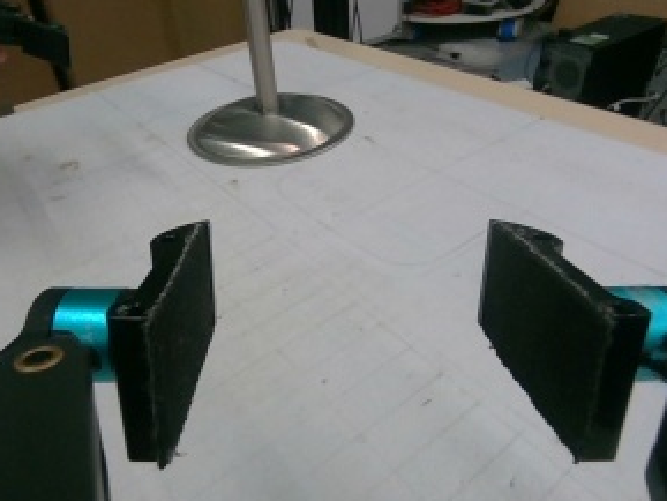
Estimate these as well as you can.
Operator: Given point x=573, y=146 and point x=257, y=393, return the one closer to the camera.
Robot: Measured from the camera, the closer of point x=573, y=146 and point x=257, y=393 is point x=257, y=393.
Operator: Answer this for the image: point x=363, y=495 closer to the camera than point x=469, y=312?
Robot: yep
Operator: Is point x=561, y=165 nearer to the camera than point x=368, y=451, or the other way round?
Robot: Out of point x=368, y=451 and point x=561, y=165, closest to the camera is point x=368, y=451.
